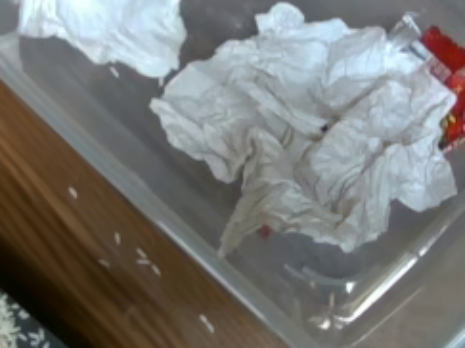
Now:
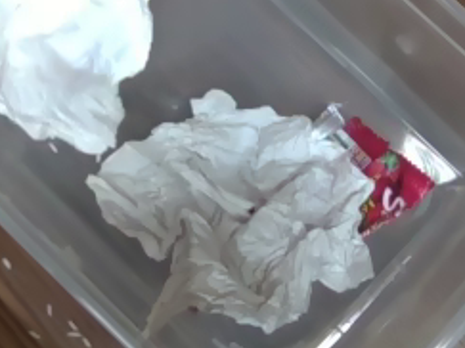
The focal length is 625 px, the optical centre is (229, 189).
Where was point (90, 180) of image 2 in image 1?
[154, 104]
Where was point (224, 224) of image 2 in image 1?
[296, 143]
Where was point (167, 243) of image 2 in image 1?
[236, 165]
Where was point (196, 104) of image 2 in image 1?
[261, 19]
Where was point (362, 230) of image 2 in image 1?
[443, 146]
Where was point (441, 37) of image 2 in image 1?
out of view
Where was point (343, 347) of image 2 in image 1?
[420, 271]
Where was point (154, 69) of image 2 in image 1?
out of view
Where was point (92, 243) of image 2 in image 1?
[158, 170]
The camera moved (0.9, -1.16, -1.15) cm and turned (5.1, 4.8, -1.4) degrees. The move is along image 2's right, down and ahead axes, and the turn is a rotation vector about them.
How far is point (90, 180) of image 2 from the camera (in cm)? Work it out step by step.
Same point in image 1: (154, 104)
Lens distortion: small
With the camera's turn undone = (154, 104) rotated by (-5.1, -4.8, 1.4) degrees = (102, 157)
Shift in y = 157 - 180 = -23 px
Pixels from centre = 157 - 189 = -32 px
Depth = (focal length * move down - pixels from centre * move ahead) / shift = (625 * (-1.16) - (-32) * (-1.15)) / (-23) = (-725 - 36.8) / (-23) = -761.8 / (-23) = 33.1 cm
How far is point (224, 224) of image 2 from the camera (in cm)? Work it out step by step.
Same point in image 1: (296, 143)
Lens distortion: small
With the camera's turn undone = (296, 143) rotated by (-5.1, -4.8, 1.4) degrees = (244, 200)
Shift in y = 200 - 224 = -24 px
Pixels from centre = 200 - 189 = 11 px
Depth = (focal length * move down - pixels from centre * move ahead) / shift = (625 * (-1.16) - 11 * (-1.15)) / (-24) = (-725 - (-12.65)) / (-24) = -712.35 / (-24) = 29.7 cm
